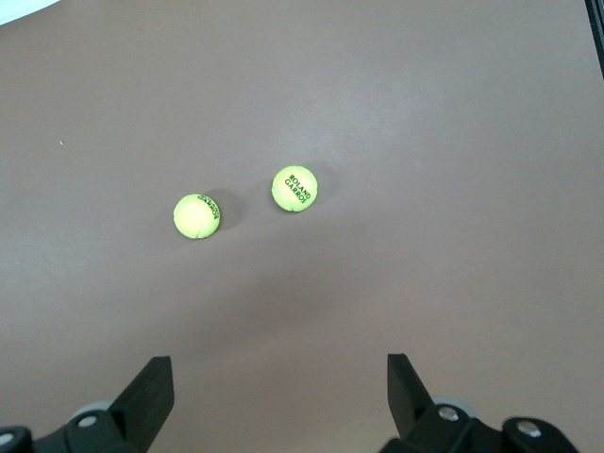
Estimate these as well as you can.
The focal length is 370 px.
### By how much, and which way, is the tennis ball at (195, 211) off to the side of the gripper?
The side offset from the fingertips to the tennis ball at (195, 211) works out to 143 mm left.

### The tennis ball at (195, 211): still ahead of the fingertips after they advance 200 mm in the direction they face? Return a boolean.
true

### Please tell me if, in the camera image, the end effector must shift up or down to be aimed at the tennis ball at (195, 211).
Judging by the wrist camera, the tool tip reaches alignment with the tennis ball at (195, 211) by moving up.

